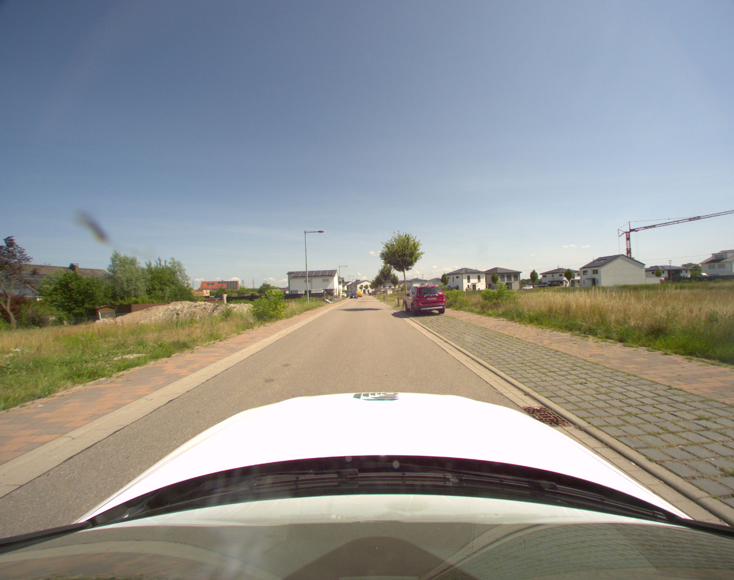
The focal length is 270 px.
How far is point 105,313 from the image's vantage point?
3630 cm

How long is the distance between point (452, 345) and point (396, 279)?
63929 millimetres

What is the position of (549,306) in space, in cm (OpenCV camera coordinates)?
(643, 64, 995)

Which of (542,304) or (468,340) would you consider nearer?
(468,340)

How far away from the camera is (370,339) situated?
8.36 meters

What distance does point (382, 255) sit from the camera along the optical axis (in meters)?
22.1

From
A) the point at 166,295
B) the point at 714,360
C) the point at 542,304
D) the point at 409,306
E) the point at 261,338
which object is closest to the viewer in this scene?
the point at 714,360

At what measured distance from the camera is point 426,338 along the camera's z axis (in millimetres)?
8440

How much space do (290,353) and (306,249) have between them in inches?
676

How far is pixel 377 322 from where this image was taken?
1312 cm

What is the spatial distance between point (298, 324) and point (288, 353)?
6.02 metres

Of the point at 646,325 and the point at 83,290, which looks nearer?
the point at 646,325

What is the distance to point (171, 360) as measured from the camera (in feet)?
21.0

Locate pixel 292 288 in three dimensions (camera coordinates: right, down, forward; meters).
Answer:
(-19.89, 0.00, 68.47)

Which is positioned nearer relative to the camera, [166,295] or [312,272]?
[166,295]

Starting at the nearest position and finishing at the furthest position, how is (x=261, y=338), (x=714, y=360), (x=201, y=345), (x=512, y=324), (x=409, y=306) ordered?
(x=714, y=360) → (x=201, y=345) → (x=261, y=338) → (x=512, y=324) → (x=409, y=306)

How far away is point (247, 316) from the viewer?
1282 cm

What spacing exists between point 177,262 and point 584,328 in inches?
2509

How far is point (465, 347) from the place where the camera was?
22.7 ft

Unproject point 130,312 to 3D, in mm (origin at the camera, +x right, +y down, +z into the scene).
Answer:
(-33938, 3348, 38621)

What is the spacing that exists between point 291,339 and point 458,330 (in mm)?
5680

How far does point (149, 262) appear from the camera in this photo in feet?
155

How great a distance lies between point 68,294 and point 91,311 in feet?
15.9
